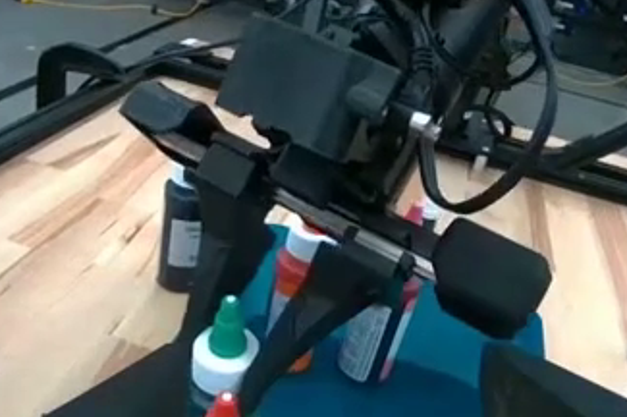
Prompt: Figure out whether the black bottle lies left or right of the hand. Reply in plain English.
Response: To line up with the black bottle, the gripper must shift left.

